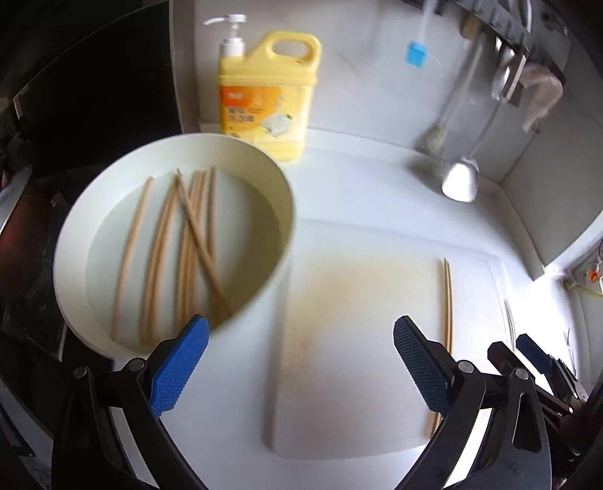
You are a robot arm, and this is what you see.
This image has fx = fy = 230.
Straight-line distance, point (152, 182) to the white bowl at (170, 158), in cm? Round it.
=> 4 centimetres
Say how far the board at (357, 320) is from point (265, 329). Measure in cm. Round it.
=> About 10 centimetres.
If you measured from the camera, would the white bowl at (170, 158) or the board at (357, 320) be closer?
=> The board is closer.
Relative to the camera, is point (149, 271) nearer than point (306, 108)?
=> Yes
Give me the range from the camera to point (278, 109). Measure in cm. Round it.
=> 28 centimetres, roughly.
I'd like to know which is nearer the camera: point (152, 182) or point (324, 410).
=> It looks like point (324, 410) is nearer.
